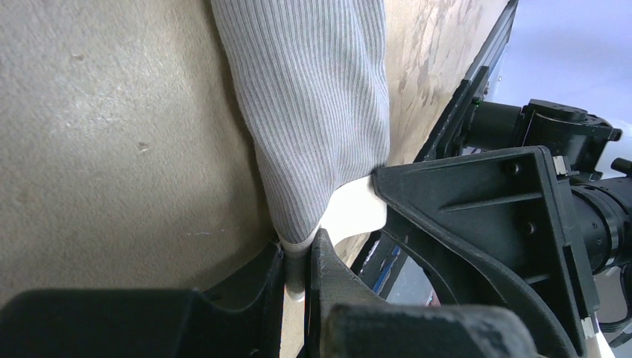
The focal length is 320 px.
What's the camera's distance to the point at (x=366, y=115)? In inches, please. 5.6
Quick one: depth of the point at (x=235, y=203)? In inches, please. 4.7
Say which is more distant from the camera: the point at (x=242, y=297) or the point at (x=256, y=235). point at (x=256, y=235)
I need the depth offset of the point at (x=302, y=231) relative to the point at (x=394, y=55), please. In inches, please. -2.9
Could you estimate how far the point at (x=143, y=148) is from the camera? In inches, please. 3.3
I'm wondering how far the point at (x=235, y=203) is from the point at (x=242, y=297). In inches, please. 2.0
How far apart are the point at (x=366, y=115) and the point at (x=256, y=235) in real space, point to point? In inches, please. 2.8
